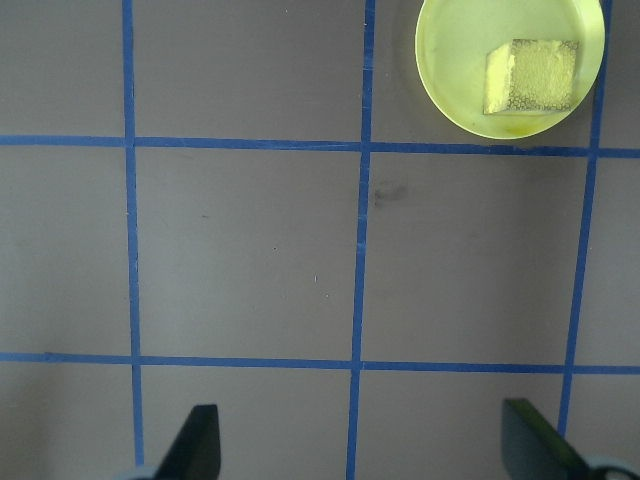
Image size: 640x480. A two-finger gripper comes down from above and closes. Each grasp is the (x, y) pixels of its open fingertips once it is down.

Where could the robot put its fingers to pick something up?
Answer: [[517, 127], [521, 34]]

